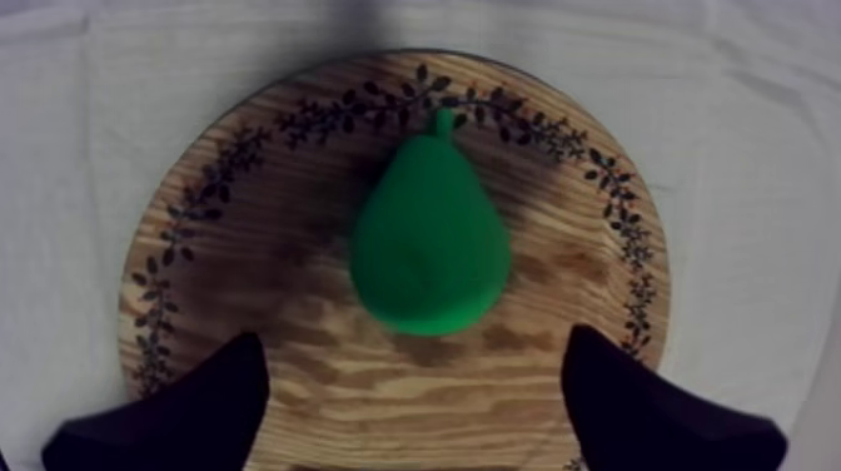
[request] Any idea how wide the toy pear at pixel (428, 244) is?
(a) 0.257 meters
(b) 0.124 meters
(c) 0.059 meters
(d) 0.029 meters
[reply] (c)
